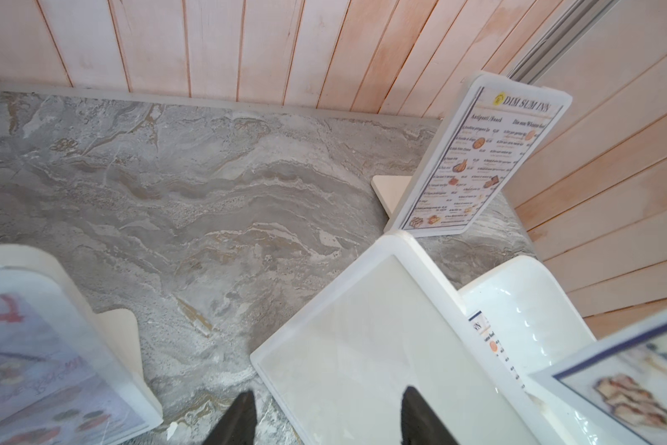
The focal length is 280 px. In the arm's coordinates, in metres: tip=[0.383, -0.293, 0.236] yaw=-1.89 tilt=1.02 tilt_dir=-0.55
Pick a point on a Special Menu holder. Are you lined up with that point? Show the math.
Special Menu holder: pixel (504, 115)
Going straight down, the gripper lands at: (251, 405)
Offset right in the image ≈ 0.215 m
Offset up in the image ≈ 0.257 m
Image right, in the arm's axes = (cos(yaw), sin(yaw)) = (cos(-1.89), sin(-1.89)) = (-0.314, -0.949)
Image up, in the arm's axes = (-sin(yaw), cos(yaw)) = (0.949, -0.314)
Move = offset right · image right + offset up · image up = 0.215 · (-0.314, -0.949) + 0.257 · (0.949, -0.314) = (0.176, -0.285) m
Goal = tip + move = (0.383, -0.293) + (0.176, -0.285) = (0.559, -0.578) m
Length of the move = √(0.176² + (-0.285)²) = 0.335 m
Lined up (within 0.02 m)? 0.335 ≥ 0.02, so no
